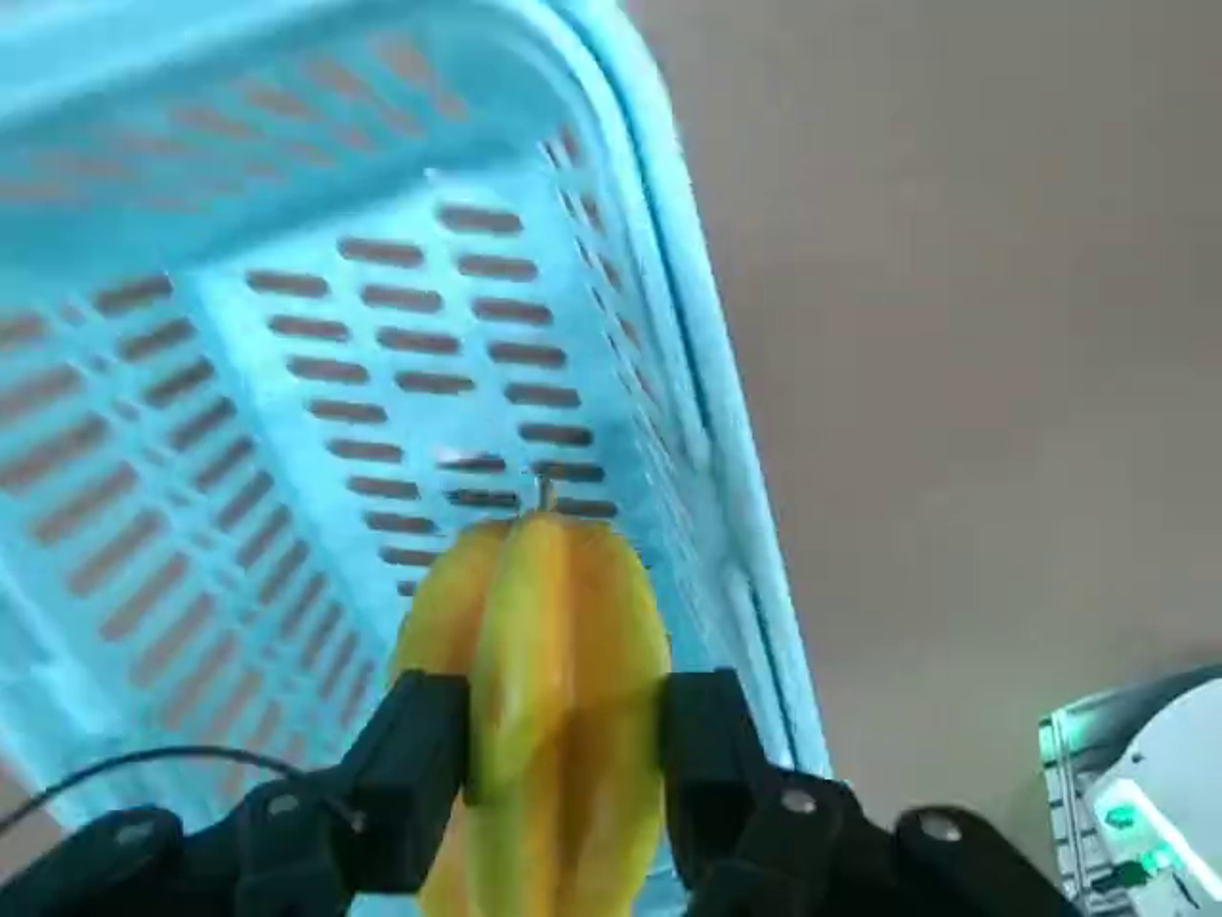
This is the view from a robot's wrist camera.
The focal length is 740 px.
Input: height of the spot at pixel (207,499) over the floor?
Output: About 6.9 cm.
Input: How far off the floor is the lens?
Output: About 35.8 cm.
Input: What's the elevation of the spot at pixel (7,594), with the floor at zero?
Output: About 16.3 cm.
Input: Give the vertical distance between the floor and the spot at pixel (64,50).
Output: About 17.9 cm.
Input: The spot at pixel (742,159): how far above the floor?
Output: About 0.0 cm.
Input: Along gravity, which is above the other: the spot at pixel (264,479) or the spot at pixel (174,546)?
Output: The spot at pixel (174,546).
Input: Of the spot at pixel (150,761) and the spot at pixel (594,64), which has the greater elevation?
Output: The spot at pixel (594,64).
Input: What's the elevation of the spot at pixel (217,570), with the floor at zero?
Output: About 8.6 cm.
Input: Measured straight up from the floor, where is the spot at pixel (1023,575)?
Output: About 0.0 cm.
